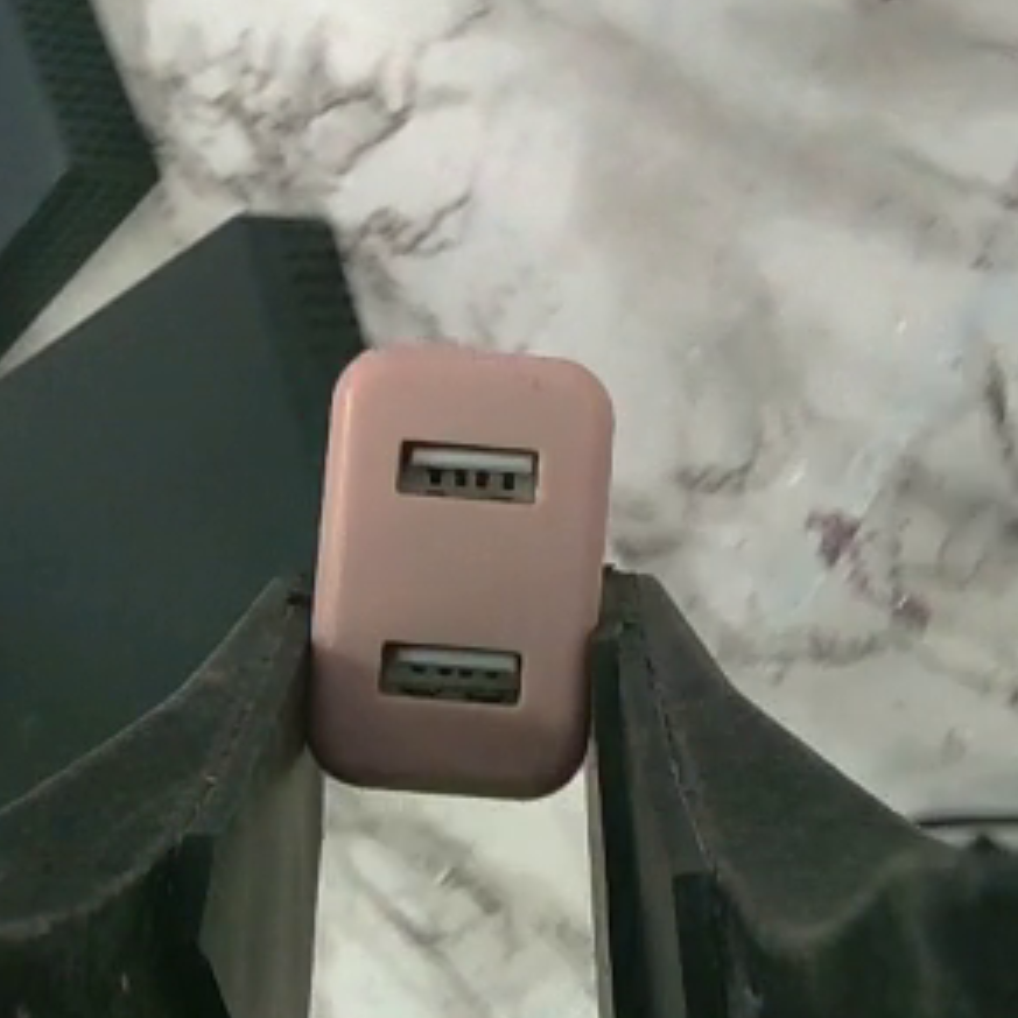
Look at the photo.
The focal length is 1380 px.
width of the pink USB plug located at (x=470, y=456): 0.025 meters
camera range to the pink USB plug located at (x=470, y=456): 0.124 meters
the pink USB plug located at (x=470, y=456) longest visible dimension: 0.039 meters
